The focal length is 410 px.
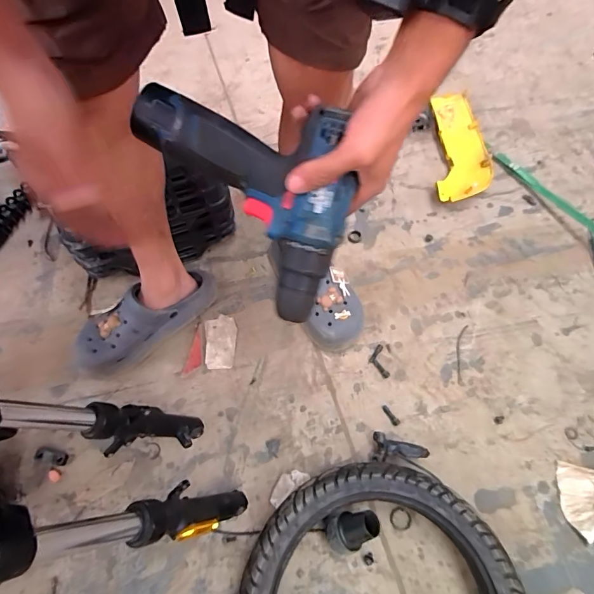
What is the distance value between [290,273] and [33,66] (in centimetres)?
24.1

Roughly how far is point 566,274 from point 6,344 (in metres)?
1.10

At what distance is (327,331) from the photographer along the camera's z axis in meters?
0.71

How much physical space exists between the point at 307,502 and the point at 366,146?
47.6cm

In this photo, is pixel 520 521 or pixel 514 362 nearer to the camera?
pixel 520 521

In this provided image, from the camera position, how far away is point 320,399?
2.286ft

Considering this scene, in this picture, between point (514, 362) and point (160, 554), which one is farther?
point (514, 362)

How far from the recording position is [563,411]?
679mm

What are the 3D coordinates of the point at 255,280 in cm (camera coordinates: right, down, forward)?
(-8.4, -3.4, 82.5)

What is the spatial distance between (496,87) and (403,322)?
77.0 centimetres

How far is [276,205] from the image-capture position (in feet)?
1.15

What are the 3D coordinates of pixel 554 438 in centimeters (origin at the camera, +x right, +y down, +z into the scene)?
(41.5, 22.8, 65.7)

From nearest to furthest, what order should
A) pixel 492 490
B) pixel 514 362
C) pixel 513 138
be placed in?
pixel 492 490 → pixel 514 362 → pixel 513 138

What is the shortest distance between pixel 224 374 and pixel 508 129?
885mm

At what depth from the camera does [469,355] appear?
0.73 m

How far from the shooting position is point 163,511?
1.435 ft

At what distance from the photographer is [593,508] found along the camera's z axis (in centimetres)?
60.4

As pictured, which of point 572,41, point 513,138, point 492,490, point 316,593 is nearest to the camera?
point 316,593

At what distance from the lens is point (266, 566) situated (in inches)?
20.82

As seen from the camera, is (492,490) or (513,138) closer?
(492,490)

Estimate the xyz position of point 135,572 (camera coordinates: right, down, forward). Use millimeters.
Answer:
(-232, 395, 585)

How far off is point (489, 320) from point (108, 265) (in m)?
0.73

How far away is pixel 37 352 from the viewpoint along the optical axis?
2.498 ft
